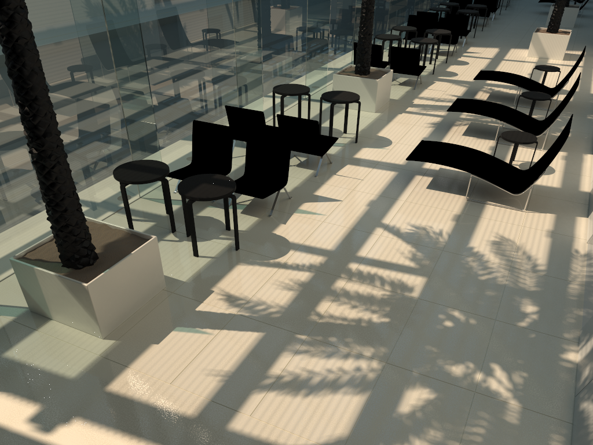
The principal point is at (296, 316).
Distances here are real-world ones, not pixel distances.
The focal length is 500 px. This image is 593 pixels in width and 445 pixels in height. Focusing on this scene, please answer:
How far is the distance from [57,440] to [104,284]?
4.87 feet

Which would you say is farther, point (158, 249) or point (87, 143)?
point (87, 143)

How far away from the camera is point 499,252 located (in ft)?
20.8

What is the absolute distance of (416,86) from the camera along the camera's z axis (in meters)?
12.1

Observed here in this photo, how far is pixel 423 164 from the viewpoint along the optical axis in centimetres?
852

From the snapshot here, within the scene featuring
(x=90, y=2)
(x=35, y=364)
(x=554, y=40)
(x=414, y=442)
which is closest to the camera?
(x=414, y=442)

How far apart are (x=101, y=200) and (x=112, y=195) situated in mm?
205

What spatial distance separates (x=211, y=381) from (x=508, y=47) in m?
16.6

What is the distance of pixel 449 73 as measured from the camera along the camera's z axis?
1336cm

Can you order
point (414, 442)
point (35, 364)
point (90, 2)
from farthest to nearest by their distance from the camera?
point (90, 2)
point (35, 364)
point (414, 442)

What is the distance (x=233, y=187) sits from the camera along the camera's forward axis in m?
5.91

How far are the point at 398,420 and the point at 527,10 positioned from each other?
25197mm

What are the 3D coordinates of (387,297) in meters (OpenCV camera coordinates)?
(1.00, -0.21, 5.56)

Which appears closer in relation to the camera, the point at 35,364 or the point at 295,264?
the point at 35,364

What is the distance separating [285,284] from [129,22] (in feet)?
11.6

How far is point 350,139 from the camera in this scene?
9.39 meters

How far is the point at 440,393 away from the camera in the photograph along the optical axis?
14.6ft

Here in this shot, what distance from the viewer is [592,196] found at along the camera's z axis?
7.46 metres

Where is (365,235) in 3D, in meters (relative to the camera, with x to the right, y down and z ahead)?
(0.91, -1.06, 6.62)

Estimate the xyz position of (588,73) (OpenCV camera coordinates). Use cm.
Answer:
(785, -651, 1356)

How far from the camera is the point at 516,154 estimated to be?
8.91 m

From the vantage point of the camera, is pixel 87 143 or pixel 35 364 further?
pixel 87 143

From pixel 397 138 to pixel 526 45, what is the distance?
10.4 meters
